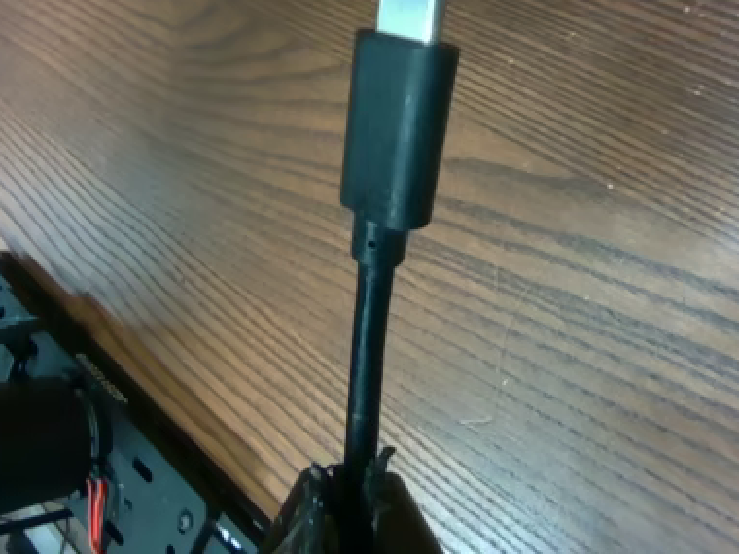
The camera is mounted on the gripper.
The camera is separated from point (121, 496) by 0.315 m.
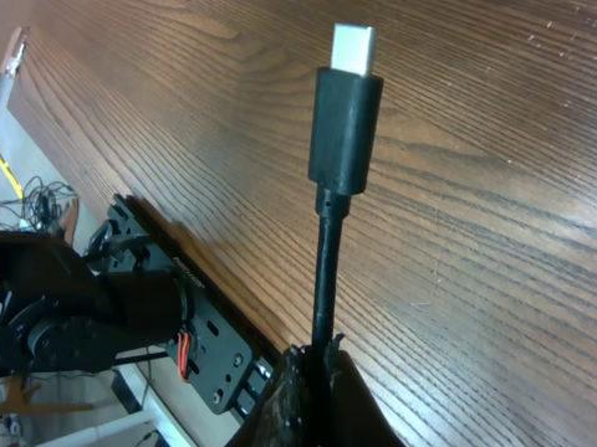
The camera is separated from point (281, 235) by 0.329 m.
